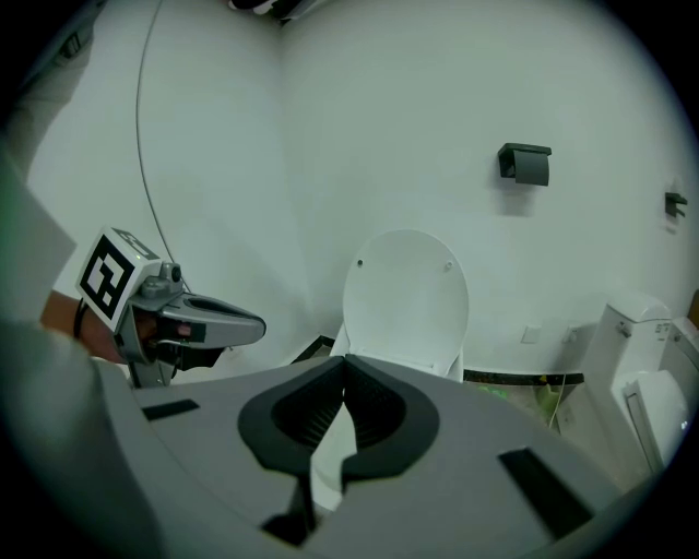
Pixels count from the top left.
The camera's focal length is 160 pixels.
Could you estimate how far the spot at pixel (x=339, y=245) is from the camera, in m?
Somewhere near 0.867 m.
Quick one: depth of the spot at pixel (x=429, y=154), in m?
Approximately 0.517 m.
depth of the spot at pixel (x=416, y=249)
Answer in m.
Close to 0.422 m.
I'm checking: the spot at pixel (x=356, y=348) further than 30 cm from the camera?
Yep.
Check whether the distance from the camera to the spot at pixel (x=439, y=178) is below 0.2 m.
Nope.
